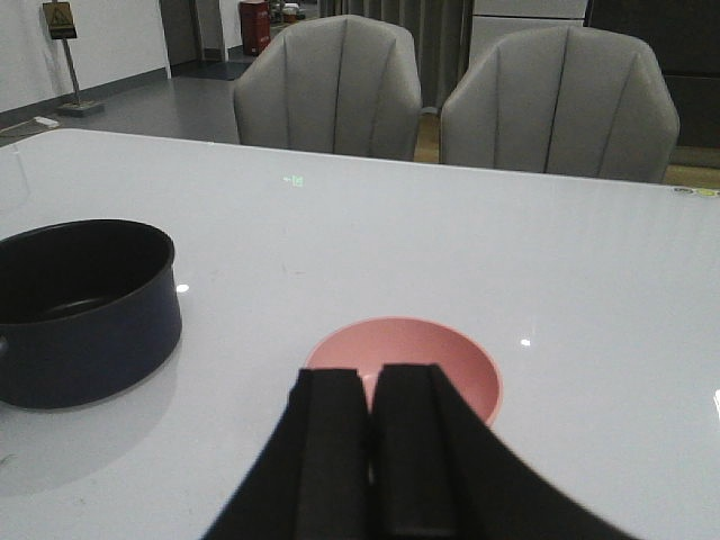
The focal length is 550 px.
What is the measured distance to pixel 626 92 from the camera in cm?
114.6

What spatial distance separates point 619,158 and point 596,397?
871 millimetres

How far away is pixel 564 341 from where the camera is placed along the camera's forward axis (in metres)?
0.497

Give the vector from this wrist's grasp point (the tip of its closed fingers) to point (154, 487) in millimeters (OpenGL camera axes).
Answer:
(-134, -118, -246)

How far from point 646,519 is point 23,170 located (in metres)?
0.947

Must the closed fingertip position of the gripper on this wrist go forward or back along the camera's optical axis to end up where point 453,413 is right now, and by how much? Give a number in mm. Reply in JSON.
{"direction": "back", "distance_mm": 24}

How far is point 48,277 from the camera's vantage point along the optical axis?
516mm

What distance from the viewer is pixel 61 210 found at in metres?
0.755

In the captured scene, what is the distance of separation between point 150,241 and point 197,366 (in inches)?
5.09

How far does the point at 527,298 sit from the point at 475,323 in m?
0.073

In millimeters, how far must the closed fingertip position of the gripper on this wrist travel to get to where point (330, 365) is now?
297

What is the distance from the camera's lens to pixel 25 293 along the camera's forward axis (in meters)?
0.500

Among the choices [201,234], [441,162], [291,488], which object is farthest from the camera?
[441,162]

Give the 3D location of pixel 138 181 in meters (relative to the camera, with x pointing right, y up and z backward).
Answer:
(-0.333, 0.115, -0.851)

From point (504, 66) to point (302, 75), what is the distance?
1.623 feet

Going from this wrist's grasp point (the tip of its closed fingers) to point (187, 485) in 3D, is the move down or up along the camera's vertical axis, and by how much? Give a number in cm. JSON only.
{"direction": "down", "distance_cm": 11.7}

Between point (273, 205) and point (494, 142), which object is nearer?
point (273, 205)

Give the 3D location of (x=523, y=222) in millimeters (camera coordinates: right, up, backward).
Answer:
(216, 45, -720)

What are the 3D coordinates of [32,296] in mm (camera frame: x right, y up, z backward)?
(-294, -36, -506)

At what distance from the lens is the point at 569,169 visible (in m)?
1.240

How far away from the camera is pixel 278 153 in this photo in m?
0.971

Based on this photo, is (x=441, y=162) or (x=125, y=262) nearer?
(x=125, y=262)

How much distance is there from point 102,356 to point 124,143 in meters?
0.706

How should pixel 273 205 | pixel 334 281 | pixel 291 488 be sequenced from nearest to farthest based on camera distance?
pixel 291 488 < pixel 334 281 < pixel 273 205

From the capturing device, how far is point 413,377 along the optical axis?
0.347 feet

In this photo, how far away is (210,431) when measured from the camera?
1.326 feet

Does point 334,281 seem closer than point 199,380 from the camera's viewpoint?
No
